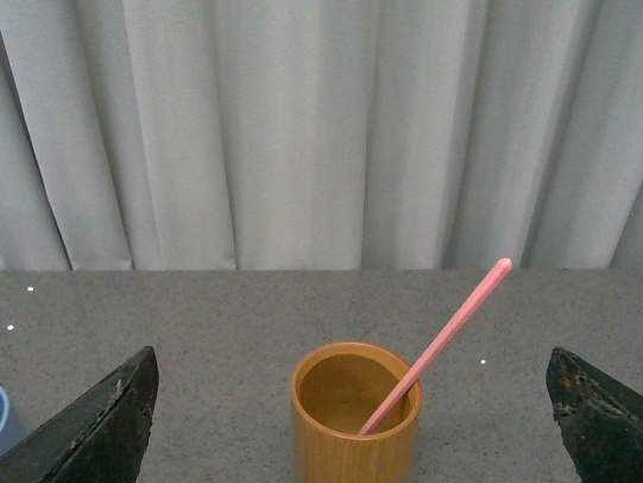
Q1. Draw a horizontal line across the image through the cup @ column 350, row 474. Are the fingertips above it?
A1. Yes.

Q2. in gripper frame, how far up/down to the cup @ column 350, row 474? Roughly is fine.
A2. Down 19 cm.

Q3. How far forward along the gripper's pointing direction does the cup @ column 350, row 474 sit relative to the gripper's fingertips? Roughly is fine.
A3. About 10 cm.

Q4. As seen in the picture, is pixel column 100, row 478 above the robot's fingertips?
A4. No.

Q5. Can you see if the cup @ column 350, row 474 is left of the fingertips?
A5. No.

